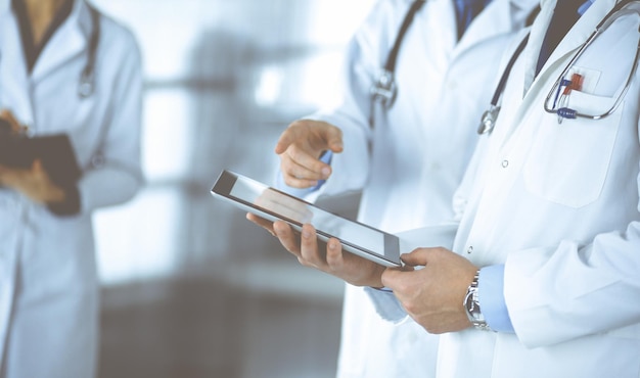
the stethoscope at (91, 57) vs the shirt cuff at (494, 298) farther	The stethoscope
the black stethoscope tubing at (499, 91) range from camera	1.52 m
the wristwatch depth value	1.30 m
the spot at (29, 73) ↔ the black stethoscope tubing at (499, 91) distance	0.89 m
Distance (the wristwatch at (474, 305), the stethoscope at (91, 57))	1.01 m
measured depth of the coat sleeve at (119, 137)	2.07 m
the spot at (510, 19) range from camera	1.78 m
